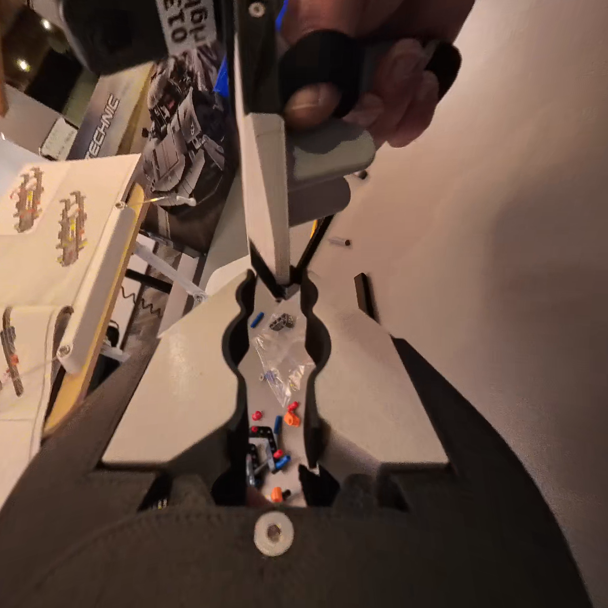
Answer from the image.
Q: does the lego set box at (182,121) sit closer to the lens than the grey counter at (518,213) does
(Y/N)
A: N
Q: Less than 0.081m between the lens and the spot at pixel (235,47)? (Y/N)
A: N
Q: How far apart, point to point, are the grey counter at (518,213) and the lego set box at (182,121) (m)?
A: I get 0.581m.
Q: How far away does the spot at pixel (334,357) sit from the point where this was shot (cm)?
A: Depth: 8.8cm.
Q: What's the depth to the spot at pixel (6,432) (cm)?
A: It's 27.0cm away.
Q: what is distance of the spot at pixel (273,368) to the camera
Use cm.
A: It's roughly 33.4cm from the lens.
